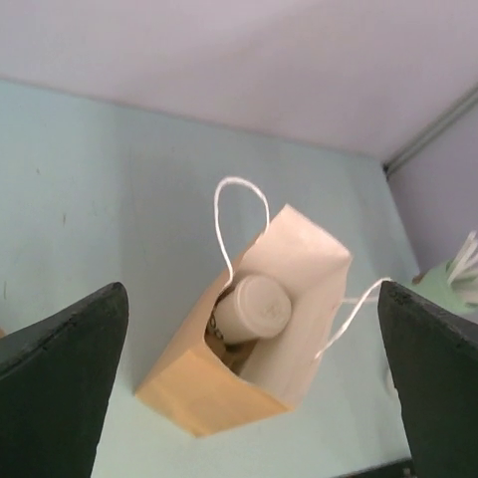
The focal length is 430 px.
Check whether the paper bag located at (x=212, y=400) sits less than 10cm away from the jaw tips. Write 1 for yes and 0 for no. 0
